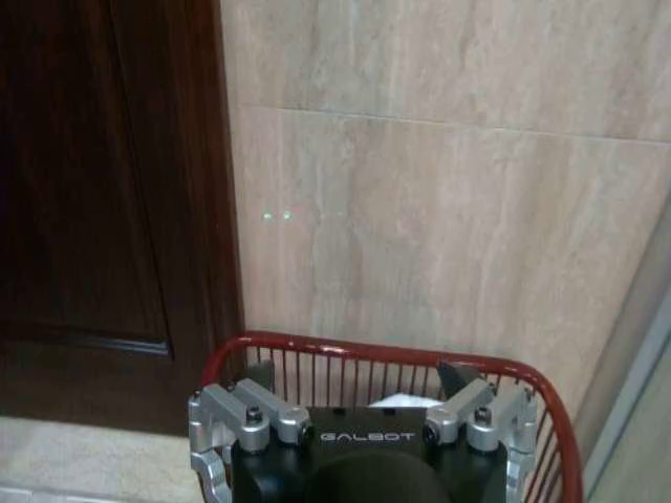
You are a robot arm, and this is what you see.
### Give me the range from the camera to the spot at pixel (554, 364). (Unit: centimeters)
50.2

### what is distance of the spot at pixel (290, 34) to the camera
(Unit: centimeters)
37.8

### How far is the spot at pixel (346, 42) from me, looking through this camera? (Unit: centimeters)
37.6

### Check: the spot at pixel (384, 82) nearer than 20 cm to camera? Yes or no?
No.

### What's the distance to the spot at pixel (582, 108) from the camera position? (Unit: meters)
0.372

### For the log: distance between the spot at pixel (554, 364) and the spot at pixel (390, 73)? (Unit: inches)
15.7

